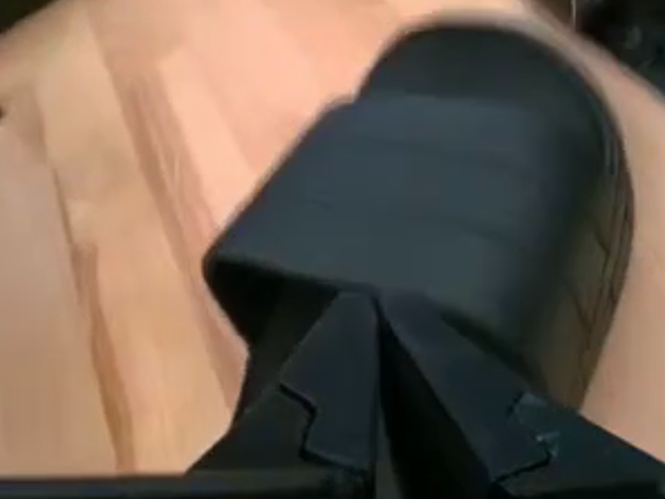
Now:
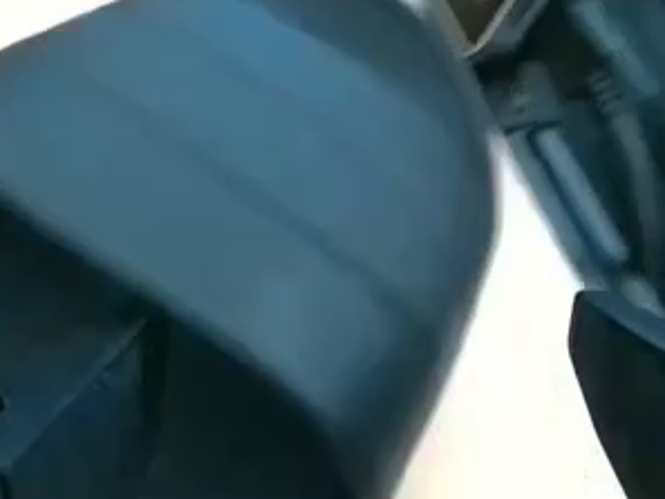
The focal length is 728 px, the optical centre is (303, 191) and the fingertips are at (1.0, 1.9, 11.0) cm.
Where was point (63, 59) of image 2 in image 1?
[288, 193]
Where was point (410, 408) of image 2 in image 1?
[558, 306]
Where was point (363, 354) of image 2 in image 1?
[506, 284]
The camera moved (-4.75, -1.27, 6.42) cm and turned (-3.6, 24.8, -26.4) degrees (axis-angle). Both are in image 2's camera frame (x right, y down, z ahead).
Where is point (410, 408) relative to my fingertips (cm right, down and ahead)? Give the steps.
Match in image 1: (558, 306)
Lens distortion: small
Without the rotation = (558, 306) rotated by (3.6, -24.8, 26.4) degrees = (180, 283)
Disparity in x = 180 - 410 = -230 px
Pixels from centre = 180 - 303 = -123 px
Depth = (focal length * move right - pixels from centre * move ahead) / disparity = (728 * (-4.75) - (-123) * 6.42) / (-230) = (-3458 - (-789.66)) / (-230) = -2668.34 / (-230) = 11.6 cm
Right of the camera = (x - centre x) * depth / focal length = (410 - 303) * 11.6 / 728 = 1.7 cm
Down from the camera = (y - centre y) * depth / focal length = (408 - 191) * 11.6 / 728 = 3.5 cm
From the fingertips = (right, down, depth) - fingertips = (1.7, 3.5, 11.6) - (1.0, 1.9, 11.0) = (0.7, 1.6, 0.6) cm
Would the fingertips close on that exact spot? maybe
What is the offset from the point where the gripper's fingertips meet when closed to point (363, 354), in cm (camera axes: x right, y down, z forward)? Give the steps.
Match in image 1: (506, 284)
Lens distortion: small
Without the rotation = (506, 284) rotated by (3.6, -24.8, 26.4) degrees = (144, 245)
Disparity in x = 144 - 363 = -219 px
Pixels from centre = 144 - 303 = -159 px
Depth = (focal length * move right - pixels from centre * move ahead) / disparity = (728 * (-4.75) - (-159) * 6.42) / (-219) = (-3458 - (-1020.78)) / (-219) = -2437.22 / (-219) = 11.1 cm
Right of the camera = (x - centre x) * depth / focal length = (363 - 303) * 11.1 / 728 = 0.9 cm
Down from the camera = (y - centre y) * depth / focal length = (354 - 191) * 11.1 / 728 = 2.5 cm
From the fingertips = (right, down, depth) - fingertips = (0.9, 2.5, 11.1) - (1.0, 1.9, 11.0) = (-0.1, 0.6, 0.1) cm
Would the fingertips close on that exact spot? yes
